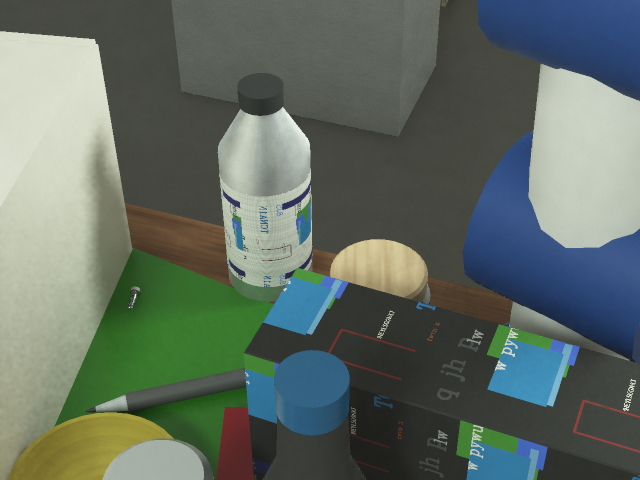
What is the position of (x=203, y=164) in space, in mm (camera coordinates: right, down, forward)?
(-261, -169, 2451)

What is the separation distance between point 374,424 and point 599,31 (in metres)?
0.21

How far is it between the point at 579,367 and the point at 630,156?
4.11 inches

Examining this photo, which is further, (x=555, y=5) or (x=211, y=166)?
(x=211, y=166)

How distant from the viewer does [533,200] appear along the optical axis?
0.57 meters

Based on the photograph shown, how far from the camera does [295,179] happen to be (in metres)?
0.73

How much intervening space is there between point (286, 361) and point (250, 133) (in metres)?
0.30

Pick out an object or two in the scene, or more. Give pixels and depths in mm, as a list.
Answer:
- bottle (265, 191): 723 mm

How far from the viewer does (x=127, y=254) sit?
824 millimetres

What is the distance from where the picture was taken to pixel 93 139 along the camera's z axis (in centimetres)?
72.5

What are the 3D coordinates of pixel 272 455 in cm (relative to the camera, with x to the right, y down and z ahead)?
(-2.6, 11.6, 58.8)

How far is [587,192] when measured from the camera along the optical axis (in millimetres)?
534

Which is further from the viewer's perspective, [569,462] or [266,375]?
[266,375]

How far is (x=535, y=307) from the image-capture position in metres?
0.60

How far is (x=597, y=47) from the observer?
463 mm

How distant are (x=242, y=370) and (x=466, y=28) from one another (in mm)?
2282

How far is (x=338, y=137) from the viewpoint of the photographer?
99.28 inches

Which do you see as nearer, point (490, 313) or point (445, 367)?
point (445, 367)
